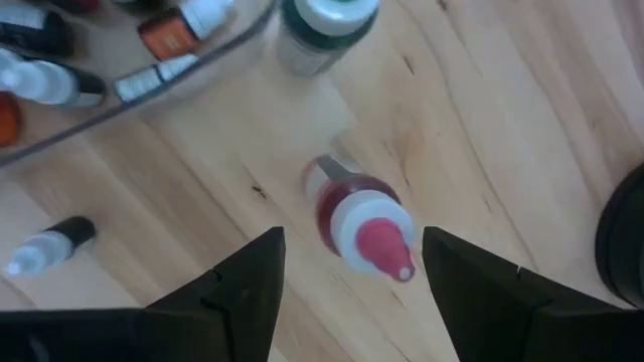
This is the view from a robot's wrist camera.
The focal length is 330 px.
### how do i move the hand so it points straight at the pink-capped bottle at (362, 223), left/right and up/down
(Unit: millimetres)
right 3 / up 4

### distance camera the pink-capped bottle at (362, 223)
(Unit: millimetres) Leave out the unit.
111

